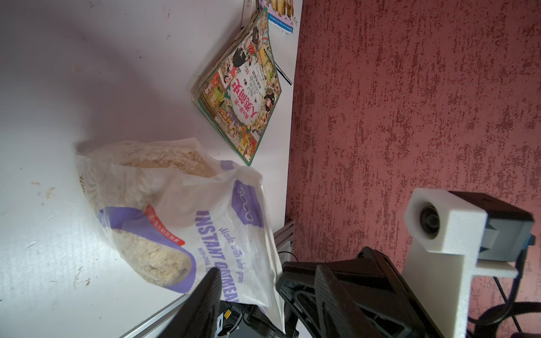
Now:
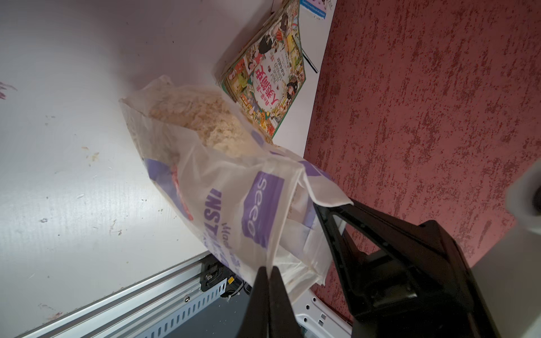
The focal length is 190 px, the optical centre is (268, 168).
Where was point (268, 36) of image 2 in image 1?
[241, 50]
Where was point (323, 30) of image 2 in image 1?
[291, 45]
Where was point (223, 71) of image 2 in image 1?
[198, 86]
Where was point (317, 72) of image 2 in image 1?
[291, 84]
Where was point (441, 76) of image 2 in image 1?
[404, 76]
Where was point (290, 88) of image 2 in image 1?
[267, 100]
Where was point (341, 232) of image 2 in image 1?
moved
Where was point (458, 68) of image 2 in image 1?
[417, 68]
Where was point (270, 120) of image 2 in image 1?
[252, 133]
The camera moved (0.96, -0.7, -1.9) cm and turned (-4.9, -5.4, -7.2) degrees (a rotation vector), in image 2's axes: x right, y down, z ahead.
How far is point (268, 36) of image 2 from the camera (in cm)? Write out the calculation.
Same point in image 1: (241, 50)
Lens distortion: small, but non-square pixels can throw off triangulation
Estimated depth ~ 33.9 cm
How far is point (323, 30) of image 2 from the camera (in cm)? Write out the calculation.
Same point in image 1: (291, 45)
Lens distortion: small, but non-square pixels can throw off triangulation
Estimated depth ~ 50.7 cm
